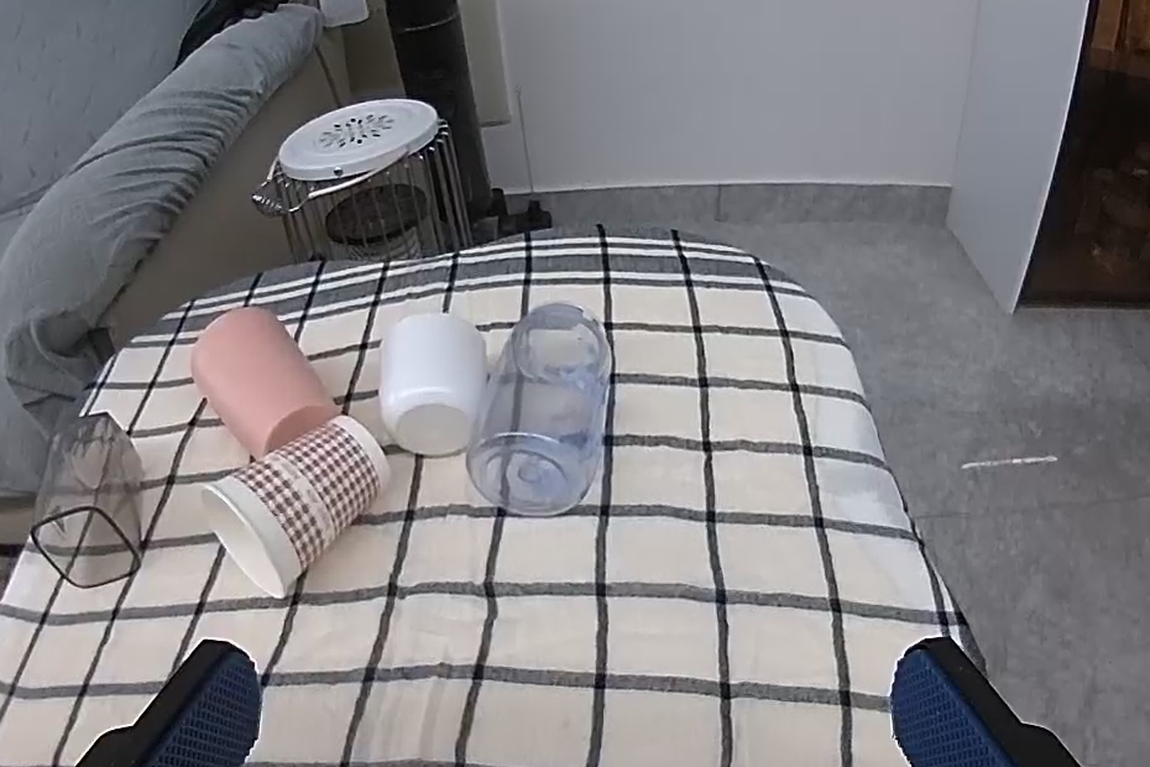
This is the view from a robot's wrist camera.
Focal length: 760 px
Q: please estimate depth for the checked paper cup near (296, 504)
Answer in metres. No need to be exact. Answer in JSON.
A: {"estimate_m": 0.38}
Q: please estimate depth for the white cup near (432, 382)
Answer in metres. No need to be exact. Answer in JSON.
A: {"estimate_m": 0.43}
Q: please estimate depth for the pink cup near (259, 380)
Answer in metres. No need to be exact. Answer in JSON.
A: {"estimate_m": 0.44}
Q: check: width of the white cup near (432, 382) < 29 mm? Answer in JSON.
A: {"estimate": false}
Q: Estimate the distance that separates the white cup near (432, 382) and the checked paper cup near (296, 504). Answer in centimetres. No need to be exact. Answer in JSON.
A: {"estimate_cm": 10}
